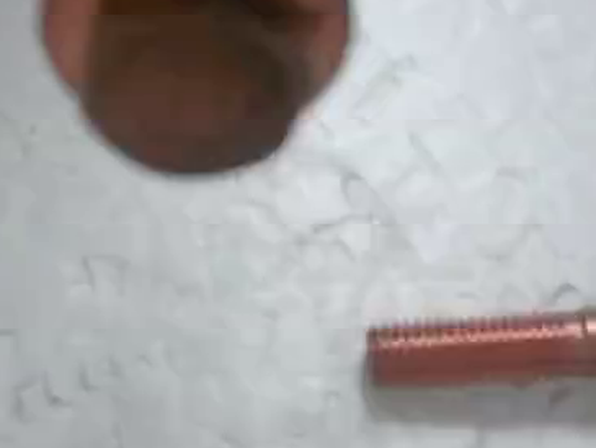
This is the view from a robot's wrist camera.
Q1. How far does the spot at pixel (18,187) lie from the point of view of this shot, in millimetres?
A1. 222

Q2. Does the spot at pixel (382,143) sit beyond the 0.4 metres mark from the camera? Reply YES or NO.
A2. NO

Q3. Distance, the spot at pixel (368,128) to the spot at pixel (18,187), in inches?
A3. 4.3

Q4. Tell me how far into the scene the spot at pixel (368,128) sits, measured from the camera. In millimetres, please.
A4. 221

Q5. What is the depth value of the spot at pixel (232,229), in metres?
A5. 0.230

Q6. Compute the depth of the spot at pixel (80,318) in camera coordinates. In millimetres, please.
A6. 239

